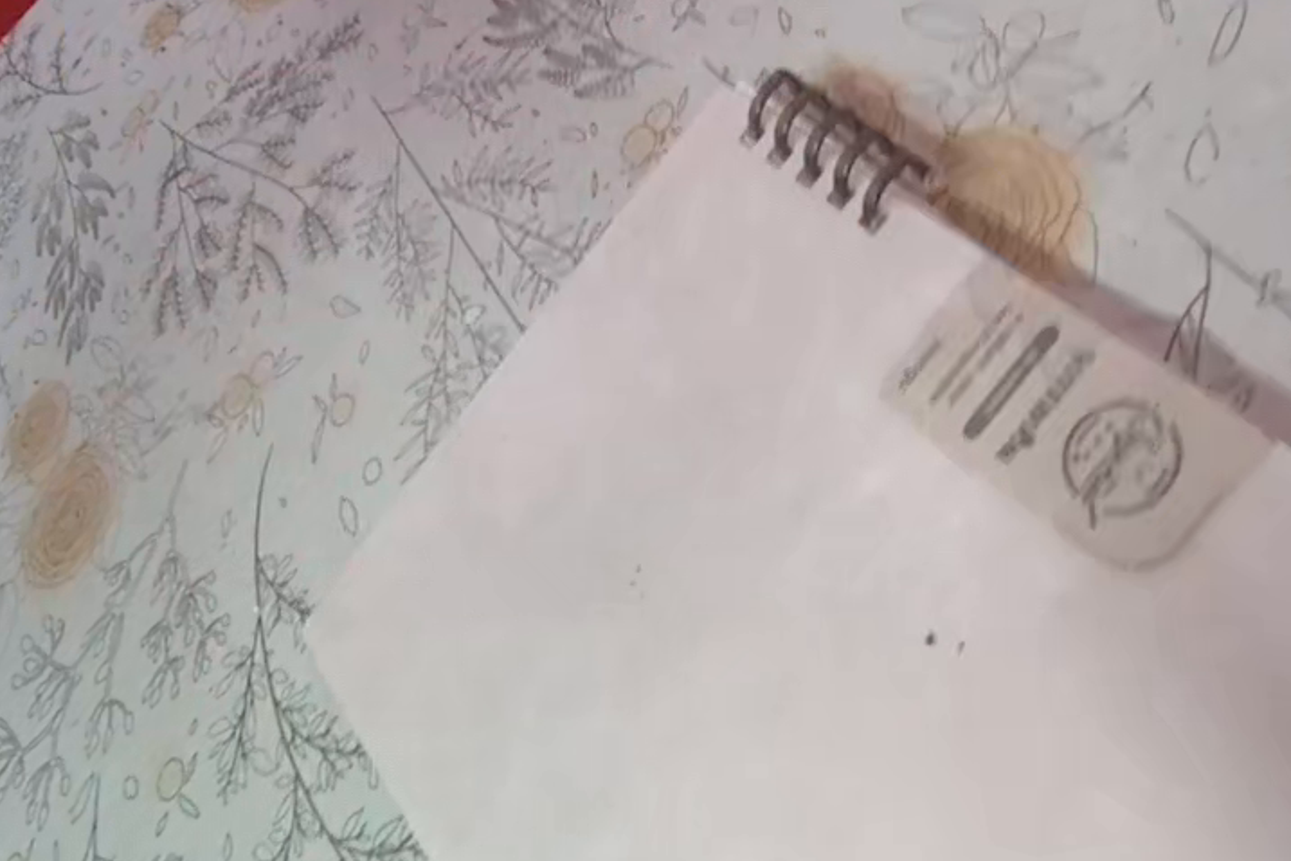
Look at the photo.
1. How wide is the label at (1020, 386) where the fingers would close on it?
About 3 cm.
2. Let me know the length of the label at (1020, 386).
About 6 cm.
